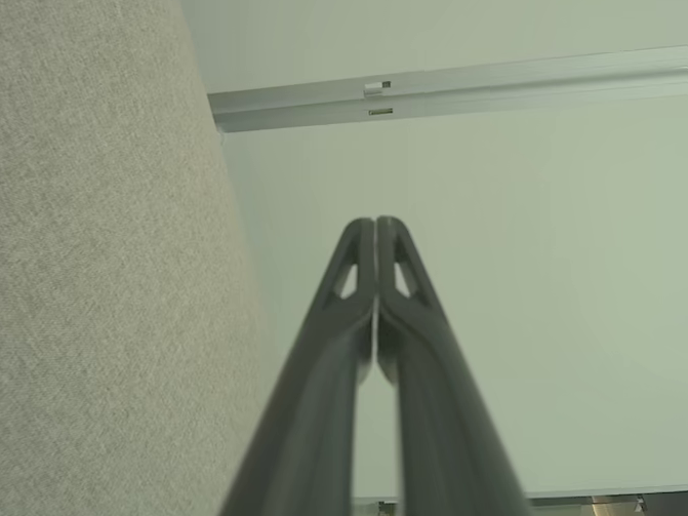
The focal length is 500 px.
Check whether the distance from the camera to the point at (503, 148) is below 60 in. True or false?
True.
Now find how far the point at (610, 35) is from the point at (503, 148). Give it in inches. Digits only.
7.9
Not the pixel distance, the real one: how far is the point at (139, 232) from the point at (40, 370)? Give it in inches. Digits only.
3.4
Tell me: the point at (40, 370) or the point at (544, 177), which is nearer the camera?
point at (40, 370)
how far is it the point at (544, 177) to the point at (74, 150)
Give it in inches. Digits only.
26.8
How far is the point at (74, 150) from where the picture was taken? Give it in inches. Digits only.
8.1
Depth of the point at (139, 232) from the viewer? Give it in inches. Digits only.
10.0
